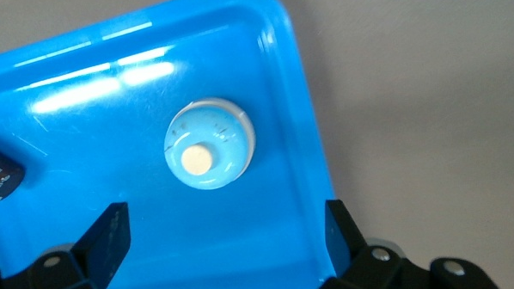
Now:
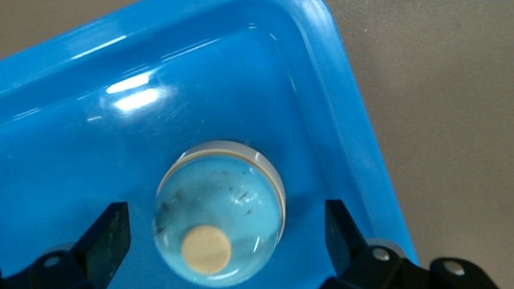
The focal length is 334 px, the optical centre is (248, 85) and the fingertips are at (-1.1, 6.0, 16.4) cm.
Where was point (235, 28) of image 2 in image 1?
[229, 24]
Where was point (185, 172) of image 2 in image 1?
[188, 113]
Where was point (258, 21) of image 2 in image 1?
[244, 21]
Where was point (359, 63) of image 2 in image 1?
[312, 55]
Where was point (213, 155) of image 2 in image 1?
[208, 105]
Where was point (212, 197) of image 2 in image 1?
[204, 129]
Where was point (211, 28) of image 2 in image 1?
[212, 23]
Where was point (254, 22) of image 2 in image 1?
[241, 21]
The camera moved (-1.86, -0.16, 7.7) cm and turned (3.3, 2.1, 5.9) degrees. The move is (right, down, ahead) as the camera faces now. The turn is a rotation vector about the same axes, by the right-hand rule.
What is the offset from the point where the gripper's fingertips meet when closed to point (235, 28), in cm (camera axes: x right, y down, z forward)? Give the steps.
Same point in image 1: (229, 24)
Lens distortion: small, but the shift is too small to rely on once the turn is undone
Depth by eye ≈ 15.6 cm
Right of the camera = (x - centre x) · depth / focal length = (235 - 248) · 15.6 / 334 = -0.6 cm
Down from the camera = (y - centre y) · depth / focal length = (28 - 85) · 15.6 / 334 = -2.7 cm
From the fingertips = (right, down, depth) - fingertips = (-0.6, -2.7, 15.6) - (-1.1, 6.0, 16.4) = (0.5, -8.7, -0.8) cm
Would the fingertips close on that exact spot? no
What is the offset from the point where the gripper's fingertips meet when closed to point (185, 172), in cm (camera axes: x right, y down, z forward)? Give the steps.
Same point in image 1: (188, 113)
Lens distortion: small
Without the rotation = (188, 113) rotated by (-3.3, -2.1, -5.9) degrees = (179, 139)
Disparity in y = 139 - 172 = -33 px
Pixels from centre = 139 - 85 = 54 px
Depth = (focal length · move down - pixels from centre · move ahead) / disparity = (334 · (-0.16) - 54 · 7.7) / (-33) = (-53.44 - 415.8) / (-33) = -469.24 / (-33) = 14.2 cm
Right of the camera = (x - centre x) · depth / focal length = (185 - 248) · 14.2 / 334 = -2.7 cm
Down from the camera = (y - centre y) · depth / focal length = (172 - 85) · 14.2 / 334 = 3.7 cm
From the fingertips = (right, down, depth) - fingertips = (-2.7, 3.7, 14.2) - (-1.1, 6.0, 16.4) = (-1.6, -2.3, -2.2) cm
Would the fingertips close on that exact spot? no
